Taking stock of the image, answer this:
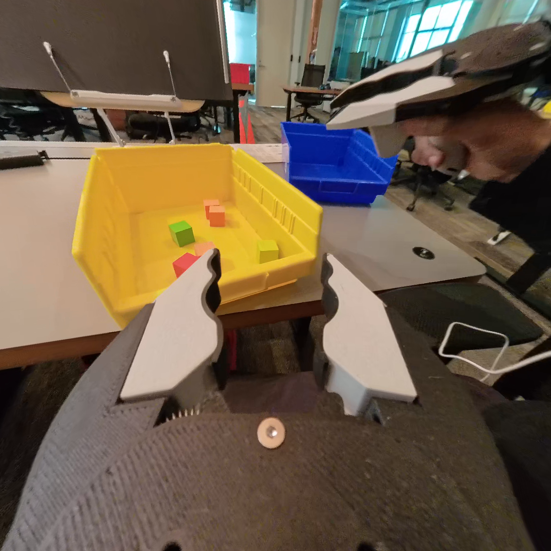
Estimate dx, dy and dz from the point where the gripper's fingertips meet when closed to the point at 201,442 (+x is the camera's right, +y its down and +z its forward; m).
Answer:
(-0.015, 0.049, -0.104)

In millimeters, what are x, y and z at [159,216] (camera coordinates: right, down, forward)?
(-202, -104, 405)

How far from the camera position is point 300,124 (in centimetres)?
63.7

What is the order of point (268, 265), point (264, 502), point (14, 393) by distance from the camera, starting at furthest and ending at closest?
1. point (14, 393)
2. point (268, 265)
3. point (264, 502)

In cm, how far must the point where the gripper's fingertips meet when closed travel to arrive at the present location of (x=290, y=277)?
11.6

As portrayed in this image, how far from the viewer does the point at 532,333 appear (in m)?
0.273

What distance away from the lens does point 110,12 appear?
1.531 ft

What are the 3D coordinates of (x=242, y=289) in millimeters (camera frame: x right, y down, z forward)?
(-34, 15, 238)

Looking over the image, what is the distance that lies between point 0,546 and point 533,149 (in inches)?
46.74

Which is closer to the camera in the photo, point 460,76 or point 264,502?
point 264,502

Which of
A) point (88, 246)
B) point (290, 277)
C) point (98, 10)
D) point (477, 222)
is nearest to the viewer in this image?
point (88, 246)

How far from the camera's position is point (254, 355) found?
0.934 metres

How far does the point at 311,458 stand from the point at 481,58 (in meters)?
0.288

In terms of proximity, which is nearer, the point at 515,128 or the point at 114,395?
the point at 114,395

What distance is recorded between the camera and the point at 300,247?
11.31 inches

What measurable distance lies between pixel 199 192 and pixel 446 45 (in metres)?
0.378

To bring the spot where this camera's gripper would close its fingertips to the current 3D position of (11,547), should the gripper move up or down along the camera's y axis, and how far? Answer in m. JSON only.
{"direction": "down", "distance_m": 0.061}

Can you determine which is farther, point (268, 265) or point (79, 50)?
point (79, 50)

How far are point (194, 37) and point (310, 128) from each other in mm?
330

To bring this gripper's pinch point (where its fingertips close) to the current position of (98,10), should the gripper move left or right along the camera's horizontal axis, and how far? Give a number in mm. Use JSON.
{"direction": "left", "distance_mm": 353}

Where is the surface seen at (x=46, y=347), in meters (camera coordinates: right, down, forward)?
(-0.219, 0.068, 0.220)

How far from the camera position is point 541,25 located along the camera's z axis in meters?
0.173

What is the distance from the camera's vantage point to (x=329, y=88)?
4.057 m

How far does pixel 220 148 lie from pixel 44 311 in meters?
0.344

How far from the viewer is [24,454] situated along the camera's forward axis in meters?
0.660

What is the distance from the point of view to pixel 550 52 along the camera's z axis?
16.0cm
